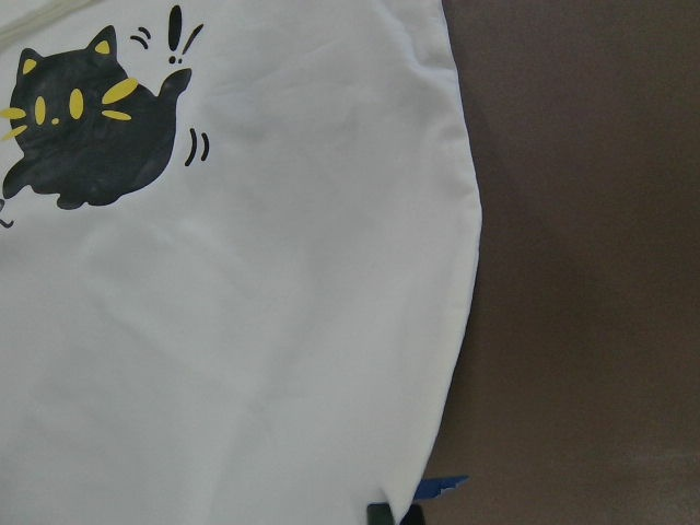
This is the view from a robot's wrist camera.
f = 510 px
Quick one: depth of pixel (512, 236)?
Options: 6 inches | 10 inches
10 inches
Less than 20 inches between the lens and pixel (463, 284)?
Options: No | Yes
Yes
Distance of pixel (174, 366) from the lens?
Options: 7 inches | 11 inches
11 inches
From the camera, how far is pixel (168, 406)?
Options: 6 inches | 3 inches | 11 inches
11 inches
